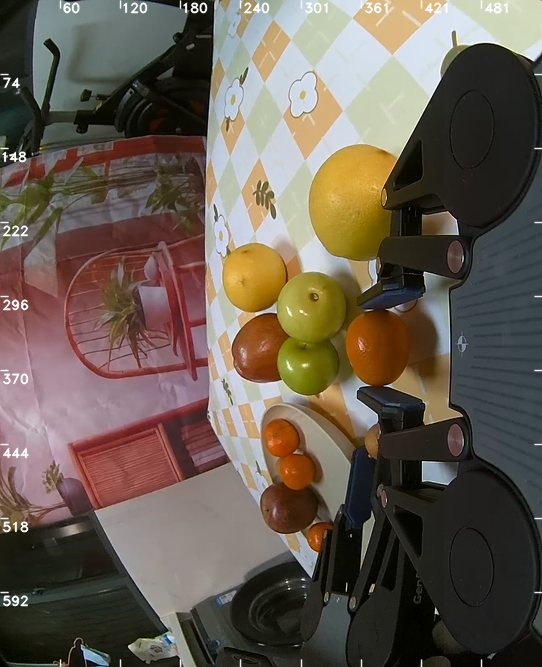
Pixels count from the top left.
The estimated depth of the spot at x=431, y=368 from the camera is 169 mm.
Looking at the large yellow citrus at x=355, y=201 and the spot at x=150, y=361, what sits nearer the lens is the large yellow citrus at x=355, y=201.
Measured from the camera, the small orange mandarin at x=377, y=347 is 139 mm away.
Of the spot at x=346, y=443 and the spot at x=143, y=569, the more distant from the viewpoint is the spot at x=143, y=569.
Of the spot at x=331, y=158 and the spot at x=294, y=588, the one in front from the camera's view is the spot at x=331, y=158.
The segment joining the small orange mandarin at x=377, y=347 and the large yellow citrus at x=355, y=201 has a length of 67 mm.
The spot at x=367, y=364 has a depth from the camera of 143 mm.
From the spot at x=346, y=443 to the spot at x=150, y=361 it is 776 mm.
